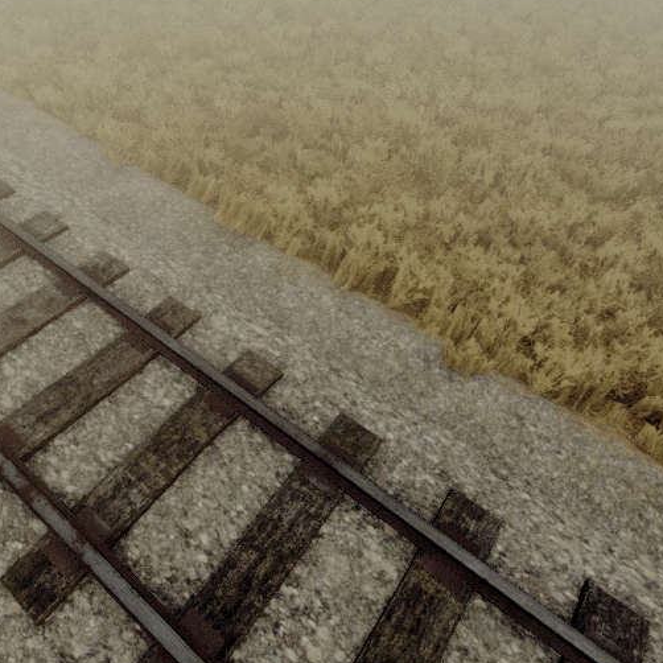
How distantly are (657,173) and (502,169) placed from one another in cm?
230

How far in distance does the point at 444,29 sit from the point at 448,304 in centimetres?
856

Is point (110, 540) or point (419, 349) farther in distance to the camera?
point (419, 349)

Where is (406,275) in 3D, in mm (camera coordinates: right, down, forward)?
(906, -670, 5360)

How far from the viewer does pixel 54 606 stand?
2558mm

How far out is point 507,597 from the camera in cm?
273

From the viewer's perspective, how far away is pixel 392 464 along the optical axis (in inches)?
137

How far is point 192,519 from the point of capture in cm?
303

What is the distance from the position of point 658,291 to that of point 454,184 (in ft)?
10.5

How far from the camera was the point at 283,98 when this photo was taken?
28.3 feet

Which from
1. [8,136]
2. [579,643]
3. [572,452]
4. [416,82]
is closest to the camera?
[579,643]

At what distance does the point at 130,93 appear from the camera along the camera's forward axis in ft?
26.6

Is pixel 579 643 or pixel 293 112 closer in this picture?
pixel 579 643

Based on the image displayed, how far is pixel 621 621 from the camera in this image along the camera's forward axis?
9.39 feet

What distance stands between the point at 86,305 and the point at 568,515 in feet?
15.8

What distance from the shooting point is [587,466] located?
3800mm

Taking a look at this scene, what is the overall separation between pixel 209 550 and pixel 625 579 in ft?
10.0

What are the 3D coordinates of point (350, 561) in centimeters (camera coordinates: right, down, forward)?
(13, 168, 296)

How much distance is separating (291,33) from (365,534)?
35.1ft

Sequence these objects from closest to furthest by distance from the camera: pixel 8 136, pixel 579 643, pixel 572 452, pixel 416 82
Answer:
pixel 579 643 → pixel 572 452 → pixel 8 136 → pixel 416 82

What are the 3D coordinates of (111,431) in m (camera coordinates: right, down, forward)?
(-1.85, 0.85, 3.40)

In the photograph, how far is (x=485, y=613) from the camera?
284cm

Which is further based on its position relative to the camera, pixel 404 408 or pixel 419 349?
pixel 419 349
